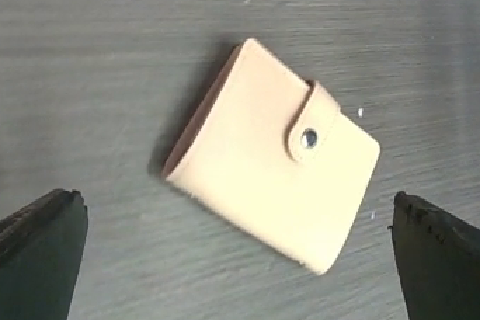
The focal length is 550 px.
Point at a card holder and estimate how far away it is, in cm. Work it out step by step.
Position in the image: (268, 153)
Opposite edges: (238, 227), (325, 91)
Size in the image = sqrt((325 - 238)^2 + (227 - 91)^2) = 161 px
Real size ≈ 7.9 cm
Distance from the camera = focal length * real size / size in the image = 550 * 7.9 / 161 = 27.0 cm
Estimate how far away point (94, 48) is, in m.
0.229
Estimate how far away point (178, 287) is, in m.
0.254
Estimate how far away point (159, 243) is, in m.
0.248
